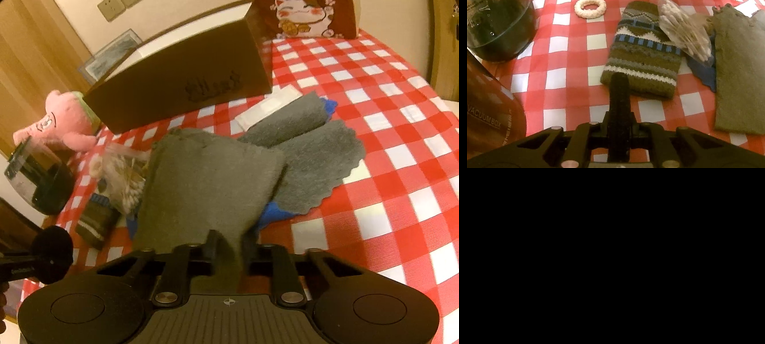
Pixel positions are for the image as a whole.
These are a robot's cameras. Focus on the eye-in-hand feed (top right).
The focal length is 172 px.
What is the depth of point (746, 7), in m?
0.28
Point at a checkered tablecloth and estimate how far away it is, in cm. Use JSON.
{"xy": [570, 55], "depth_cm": 22.3}
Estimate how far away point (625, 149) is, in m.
0.09
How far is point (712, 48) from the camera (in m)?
0.21
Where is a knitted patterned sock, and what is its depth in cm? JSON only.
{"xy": [642, 55], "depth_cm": 20.3}
